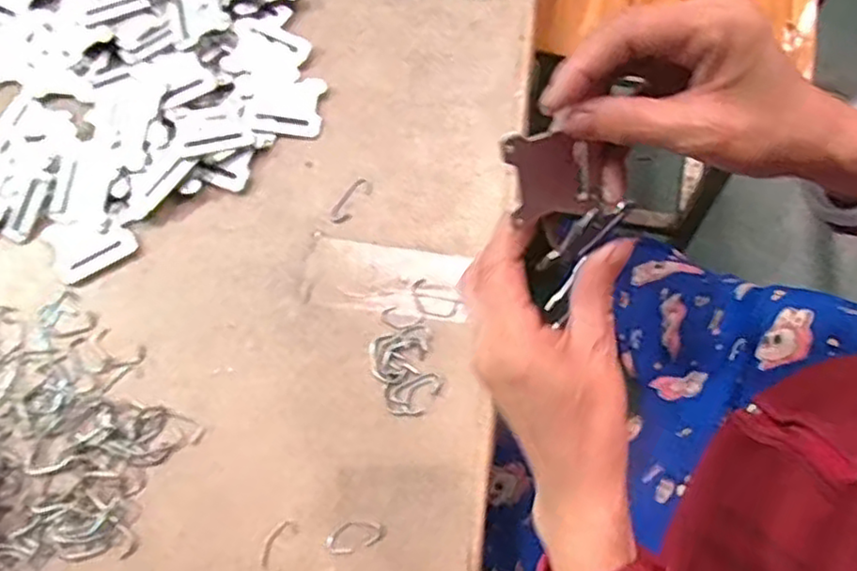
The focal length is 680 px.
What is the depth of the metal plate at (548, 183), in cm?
29.3
